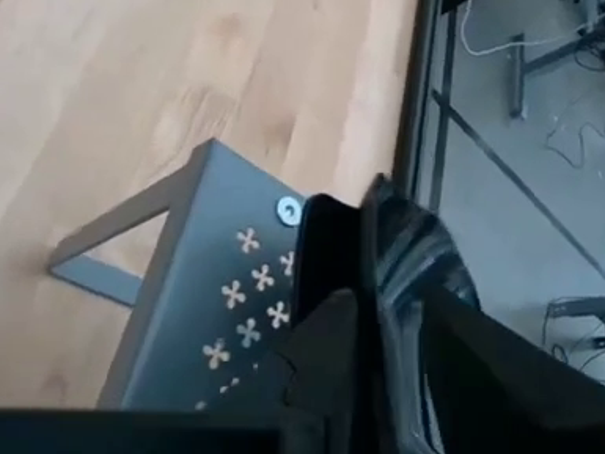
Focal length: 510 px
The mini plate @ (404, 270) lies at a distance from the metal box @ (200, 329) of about 5.4 cm.
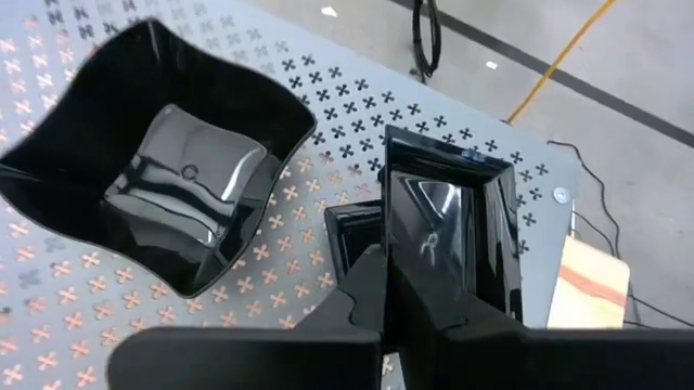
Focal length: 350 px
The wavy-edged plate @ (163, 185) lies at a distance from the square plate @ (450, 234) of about 12.6 cm.
